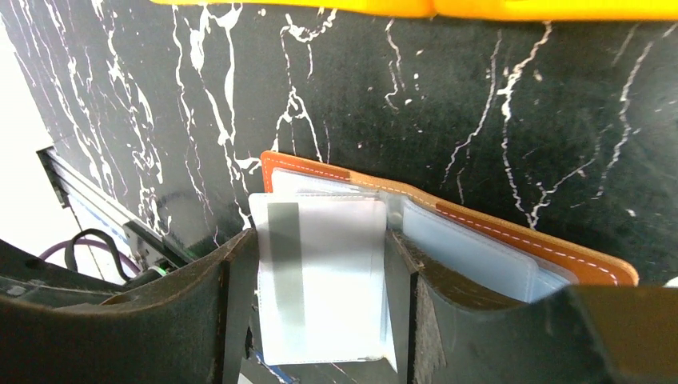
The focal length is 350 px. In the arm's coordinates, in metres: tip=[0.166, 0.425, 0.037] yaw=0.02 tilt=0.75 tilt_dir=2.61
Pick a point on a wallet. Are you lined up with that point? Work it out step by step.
Wallet: at (328, 208)
Where the gripper would land if lowered straight down: (321, 236)
Offset right in the picture ≈ 0.002 m
Offset up in the picture ≈ 0.015 m
Picture right, in the arm's axes = (cos(yaw), sin(yaw)) = (cos(0.02), sin(0.02)) = (1.000, 0.020)
Picture up, in the arm's axes = (-sin(yaw), cos(yaw)) = (-0.020, 1.000)
Move = offset right * picture right + offset up * picture up = 0.002 * (1.000, 0.020) + 0.015 * (-0.020, 1.000) = (0.002, 0.015) m
Target = tip + move = (0.166, 0.425) + (0.002, 0.015) = (0.168, 0.440) m
Length of the move = sqrt(0.002^2 + 0.015^2) = 0.015 m
Lined up (within 0.02 m)? 0.015 < 0.02, so yes
